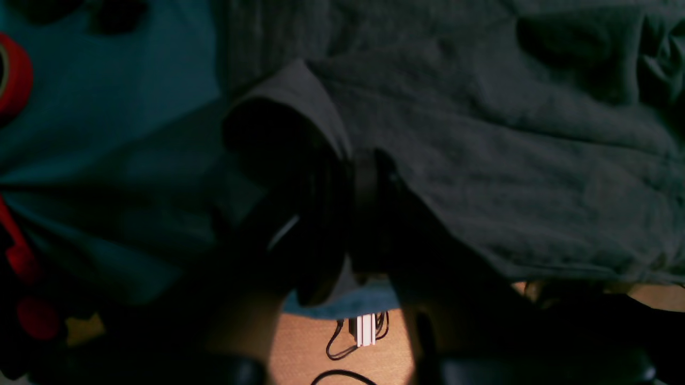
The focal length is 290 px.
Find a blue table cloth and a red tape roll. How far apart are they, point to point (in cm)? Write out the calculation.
Blue table cloth: at (118, 133), depth ≈ 14.6 cm
Red tape roll: at (13, 81), depth ≈ 13.1 cm
Gap in the image plane ≈ 4.4 cm
Depth gap = 14.6 - 13.1 = 1.5 cm
Total distance = √(gap in the image plane² + depth gap²) = √(4.4² + 1.5²) = 4.6 cm
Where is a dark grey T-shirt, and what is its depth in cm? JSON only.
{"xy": [509, 161], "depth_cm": 17.0}
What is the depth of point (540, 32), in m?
0.17
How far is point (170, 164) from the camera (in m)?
0.15
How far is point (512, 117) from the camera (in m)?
0.17
